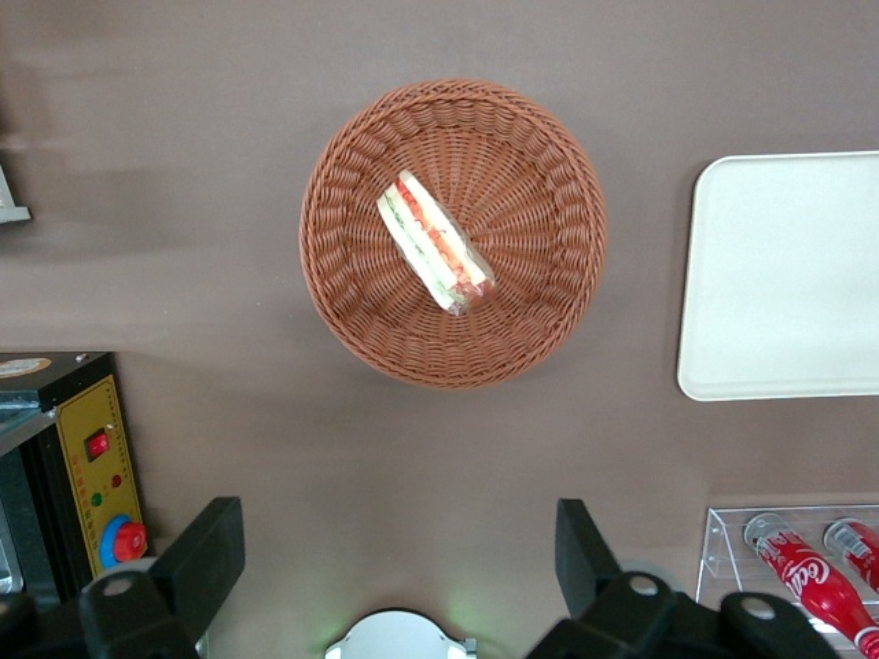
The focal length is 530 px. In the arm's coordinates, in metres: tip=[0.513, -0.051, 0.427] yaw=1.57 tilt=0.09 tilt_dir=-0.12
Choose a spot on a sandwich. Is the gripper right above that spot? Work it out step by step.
Sandwich: pixel (437, 243)
Going straight down, the gripper lands at: (433, 286)
Offset right in the picture ~ 0.007 m
Offset up in the picture ~ 0.054 m
Picture right, in the arm's axes = (cos(yaw), sin(yaw)) = (cos(1.57), sin(1.57)) = (0.001, 1.000)
Picture up, in the arm's axes = (-sin(yaw), cos(yaw)) = (-1.000, 0.001)
Move = offset right * picture right + offset up * picture up = 0.007 * (0.001, 1.000) + 0.054 * (-1.000, 0.001) = (-0.054, 0.007) m
New position = tip + move = (0.513, -0.051) + (-0.054, 0.007) = (0.459, -0.044) m
Length of the move = sqrt((-0.054)**2 + 0.007**2) = 0.054 m
Lined up (within 0.02 m)? 0.054 >= 0.02, so no
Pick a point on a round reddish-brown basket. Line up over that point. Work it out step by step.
Round reddish-brown basket: pixel (550, 304)
Going straight down, the gripper lands at: (433, 286)
Offset right in the picture ~ 0.121 m
Offset up in the picture ~ -0.015 m
Picture right, in the arm's axes = (cos(yaw), sin(yaw)) = (cos(1.57), sin(1.57)) = (0.001, 1.000)
Picture up, in the arm's axes = (-sin(yaw), cos(yaw)) = (-1.000, 0.001)
Move = offset right * picture right + offset up * picture up = 0.121 * (0.001, 1.000) + (-0.015) * (-1.000, 0.001) = (0.015, 0.121) m
New position = tip + move = (0.513, -0.051) + (0.015, 0.121) = (0.528, 0.070) m
Length of the move = sqrt(0.015**2 + 0.121**2) = 0.122 m
Lined up before the move (within 0.02 m)? 0.122 >= 0.02, so no
